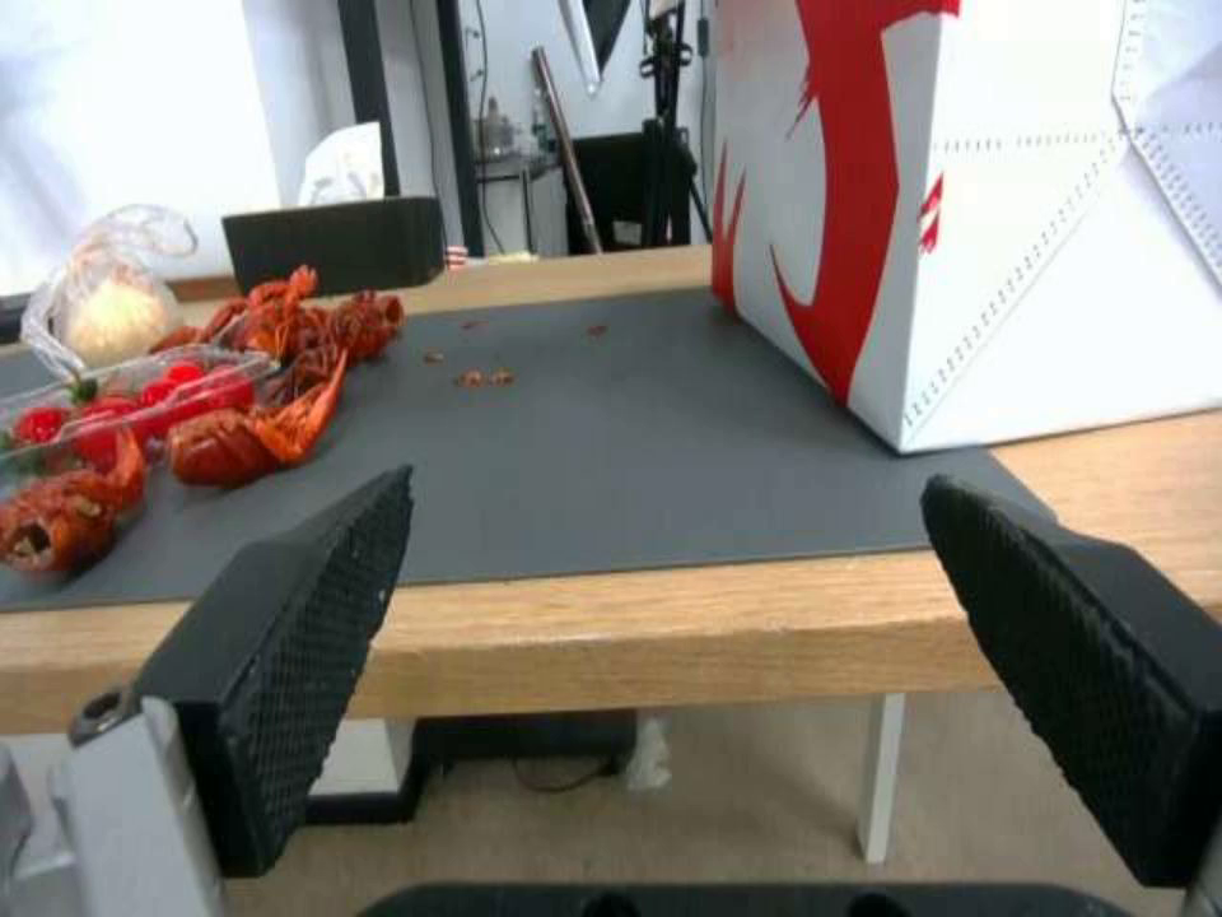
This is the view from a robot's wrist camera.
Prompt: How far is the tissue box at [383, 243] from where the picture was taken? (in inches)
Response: Around 29.0 inches.

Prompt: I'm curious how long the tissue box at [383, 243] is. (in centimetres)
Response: close to 24.5 centimetres

